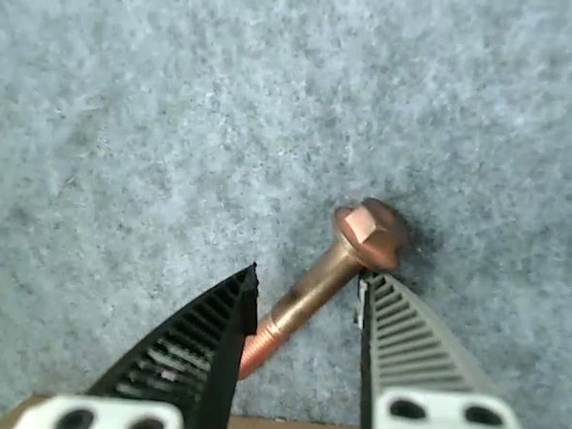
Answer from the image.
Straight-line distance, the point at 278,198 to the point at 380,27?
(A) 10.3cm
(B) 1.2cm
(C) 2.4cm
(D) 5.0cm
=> D
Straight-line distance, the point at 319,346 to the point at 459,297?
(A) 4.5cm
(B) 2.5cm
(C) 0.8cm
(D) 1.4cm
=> A
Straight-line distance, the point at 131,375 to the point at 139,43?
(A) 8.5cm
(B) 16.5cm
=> A
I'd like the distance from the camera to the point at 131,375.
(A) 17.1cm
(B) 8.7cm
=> B
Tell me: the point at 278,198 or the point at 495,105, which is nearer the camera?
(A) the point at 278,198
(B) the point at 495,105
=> B
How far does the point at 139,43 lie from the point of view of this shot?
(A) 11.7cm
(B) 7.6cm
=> A
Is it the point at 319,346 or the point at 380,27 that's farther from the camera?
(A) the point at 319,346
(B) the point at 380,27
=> A
